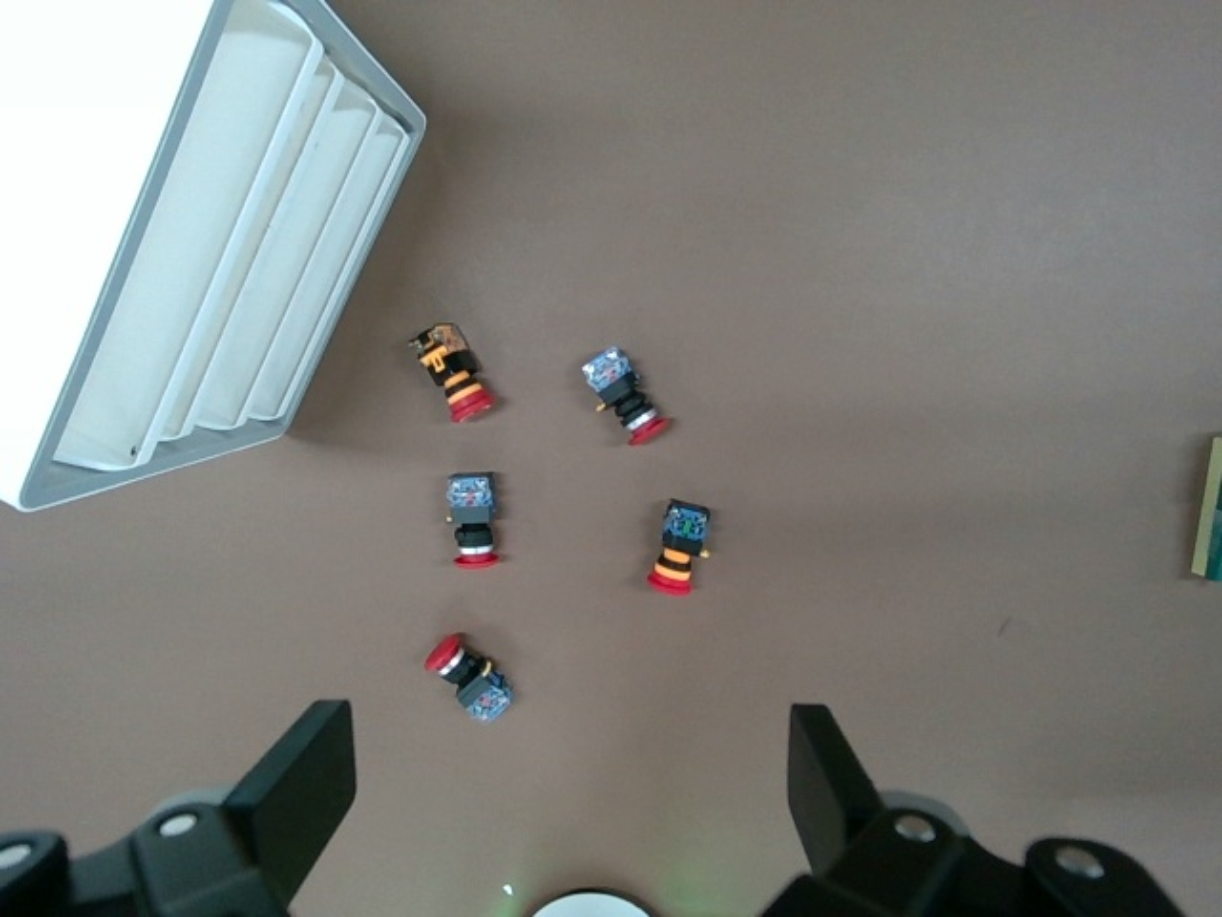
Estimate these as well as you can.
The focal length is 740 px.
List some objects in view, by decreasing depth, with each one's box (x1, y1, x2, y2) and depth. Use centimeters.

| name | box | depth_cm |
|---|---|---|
| small toy figure | [426, 634, 514, 722] | 63.7 |
| small toy figure | [647, 499, 710, 596] | 60.5 |
| small toy figure | [447, 472, 498, 569] | 60.3 |
| small toy figure | [582, 346, 670, 445] | 58.3 |
| small toy figure | [411, 323, 495, 422] | 57.5 |

